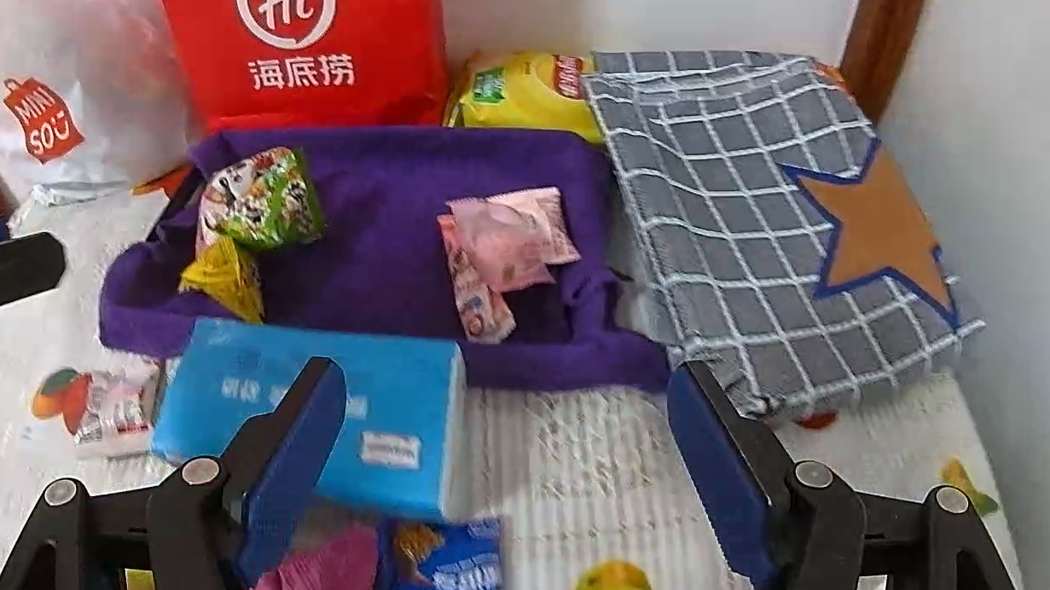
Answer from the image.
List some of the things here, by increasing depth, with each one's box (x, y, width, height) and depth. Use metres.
blue box: [152, 319, 314, 202]; 0.212 m
yellow snack packet: [179, 235, 85, 89]; 0.291 m
pink snack packet: [437, 214, 79, 130]; 0.300 m
pink snack packet: [450, 199, 104, 93]; 0.317 m
green snack bag: [216, 148, 108, 104]; 0.320 m
purple towel: [100, 127, 568, 264]; 0.359 m
pink snack packet: [487, 187, 94, 78]; 0.378 m
gray plaid cloth: [583, 52, 400, 365]; 0.412 m
yellow snack bag: [445, 52, 157, 92]; 0.444 m

